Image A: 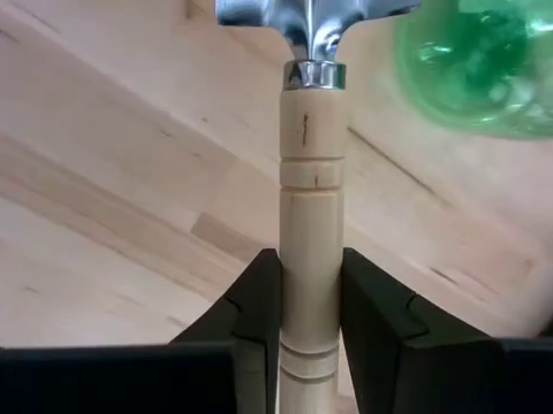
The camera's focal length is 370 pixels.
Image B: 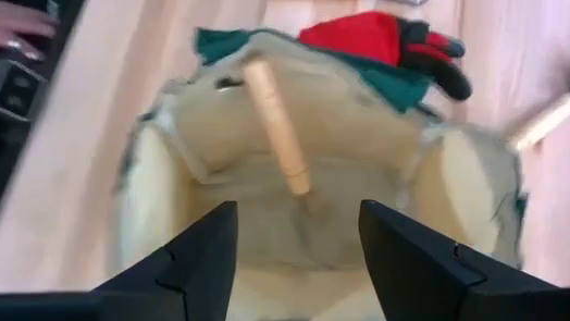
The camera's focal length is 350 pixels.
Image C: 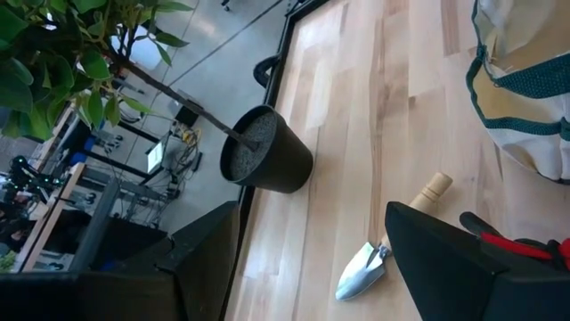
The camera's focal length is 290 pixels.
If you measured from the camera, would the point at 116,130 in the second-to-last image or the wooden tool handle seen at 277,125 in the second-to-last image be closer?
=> the wooden tool handle seen at 277,125 in the second-to-last image
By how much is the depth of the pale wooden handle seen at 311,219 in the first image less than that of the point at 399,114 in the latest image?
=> 288 mm
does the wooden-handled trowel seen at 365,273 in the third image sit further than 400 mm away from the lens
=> no
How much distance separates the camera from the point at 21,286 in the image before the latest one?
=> 286 mm
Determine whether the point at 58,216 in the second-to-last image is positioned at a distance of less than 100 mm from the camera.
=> no
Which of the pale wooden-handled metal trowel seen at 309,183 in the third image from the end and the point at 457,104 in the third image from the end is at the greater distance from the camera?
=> the point at 457,104 in the third image from the end
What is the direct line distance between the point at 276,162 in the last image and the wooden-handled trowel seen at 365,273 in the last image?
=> 171 mm
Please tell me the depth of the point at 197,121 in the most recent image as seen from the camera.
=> 3108 mm
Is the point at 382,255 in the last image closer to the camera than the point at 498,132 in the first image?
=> no
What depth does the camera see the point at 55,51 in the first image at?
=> 151 mm
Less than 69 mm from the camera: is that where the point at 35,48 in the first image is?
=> no
